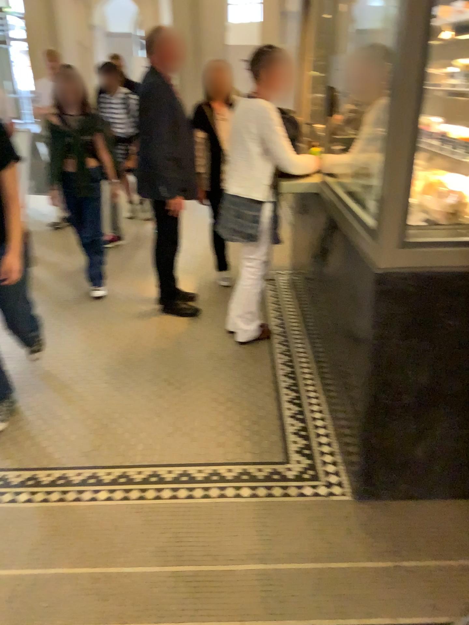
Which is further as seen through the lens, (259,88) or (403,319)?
(259,88)

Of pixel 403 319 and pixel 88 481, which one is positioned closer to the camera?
pixel 403 319

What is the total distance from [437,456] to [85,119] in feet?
10.9

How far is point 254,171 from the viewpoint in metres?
2.69

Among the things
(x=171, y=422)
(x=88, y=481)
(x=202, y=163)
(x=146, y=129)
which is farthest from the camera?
(x=202, y=163)

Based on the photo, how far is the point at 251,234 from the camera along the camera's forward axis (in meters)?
2.82

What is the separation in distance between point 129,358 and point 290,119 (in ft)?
5.32

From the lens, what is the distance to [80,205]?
3.90 m

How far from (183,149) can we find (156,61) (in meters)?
0.53

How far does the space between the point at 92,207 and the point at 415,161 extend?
264 cm

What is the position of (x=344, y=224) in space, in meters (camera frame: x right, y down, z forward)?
(0.41, -0.32, 1.95)

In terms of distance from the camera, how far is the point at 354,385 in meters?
1.88

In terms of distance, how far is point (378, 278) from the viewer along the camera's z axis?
1.64 metres

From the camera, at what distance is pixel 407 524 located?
189 centimetres

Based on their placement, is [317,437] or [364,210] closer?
[364,210]

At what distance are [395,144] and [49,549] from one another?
1745mm

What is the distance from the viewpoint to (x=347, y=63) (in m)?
2.50

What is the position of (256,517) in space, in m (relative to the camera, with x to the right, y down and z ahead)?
(0.08, 0.77, 1.93)

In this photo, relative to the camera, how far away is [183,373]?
2885mm

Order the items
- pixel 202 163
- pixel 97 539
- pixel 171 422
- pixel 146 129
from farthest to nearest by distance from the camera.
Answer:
pixel 202 163 → pixel 146 129 → pixel 171 422 → pixel 97 539

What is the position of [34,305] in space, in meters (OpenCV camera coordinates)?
(-1.08, -0.03, 2.78)

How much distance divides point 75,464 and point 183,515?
567mm

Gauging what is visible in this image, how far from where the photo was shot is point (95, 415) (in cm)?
254
